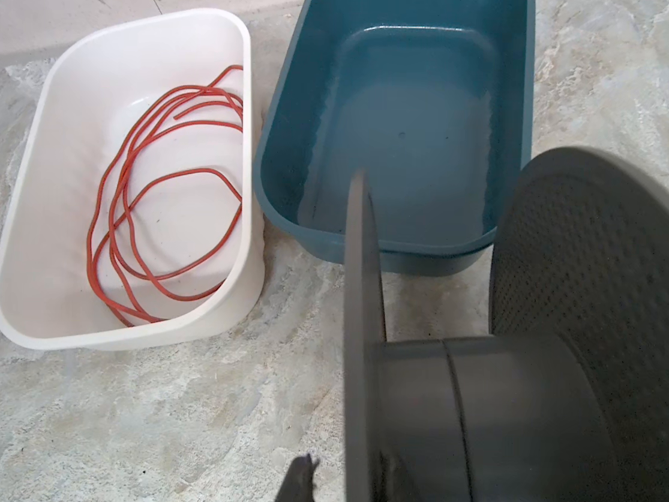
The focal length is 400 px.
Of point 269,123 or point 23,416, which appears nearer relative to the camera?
point 269,123

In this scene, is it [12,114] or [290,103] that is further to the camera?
[12,114]

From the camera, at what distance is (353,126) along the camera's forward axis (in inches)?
13.10

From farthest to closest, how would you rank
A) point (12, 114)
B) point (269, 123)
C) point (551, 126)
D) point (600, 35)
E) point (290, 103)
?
point (12, 114) → point (600, 35) → point (551, 126) → point (290, 103) → point (269, 123)

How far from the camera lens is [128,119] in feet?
1.224

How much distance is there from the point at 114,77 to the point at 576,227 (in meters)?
0.377

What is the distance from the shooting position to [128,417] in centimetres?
27.4

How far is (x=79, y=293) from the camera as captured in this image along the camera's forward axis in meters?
0.302

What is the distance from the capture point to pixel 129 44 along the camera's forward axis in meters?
0.340

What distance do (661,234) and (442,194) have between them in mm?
212

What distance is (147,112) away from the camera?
37.1 cm

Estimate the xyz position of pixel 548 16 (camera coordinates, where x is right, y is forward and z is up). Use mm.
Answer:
(191, 350, 194)

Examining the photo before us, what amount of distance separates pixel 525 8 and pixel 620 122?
4.33 inches

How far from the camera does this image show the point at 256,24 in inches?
16.05

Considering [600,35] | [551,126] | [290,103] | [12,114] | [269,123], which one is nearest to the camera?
[269,123]

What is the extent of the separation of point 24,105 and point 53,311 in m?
0.254

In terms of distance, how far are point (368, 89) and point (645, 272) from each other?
0.951 feet

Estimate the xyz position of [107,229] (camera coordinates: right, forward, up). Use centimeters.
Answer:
(-18.0, 33.0, 1.6)

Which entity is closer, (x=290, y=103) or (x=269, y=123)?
(x=269, y=123)

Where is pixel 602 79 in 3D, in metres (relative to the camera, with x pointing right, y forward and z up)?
(0.216, 0.317, 0.128)

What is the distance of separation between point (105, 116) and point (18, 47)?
0.216m

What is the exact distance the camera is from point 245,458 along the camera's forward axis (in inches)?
9.94

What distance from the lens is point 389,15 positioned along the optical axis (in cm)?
36.7
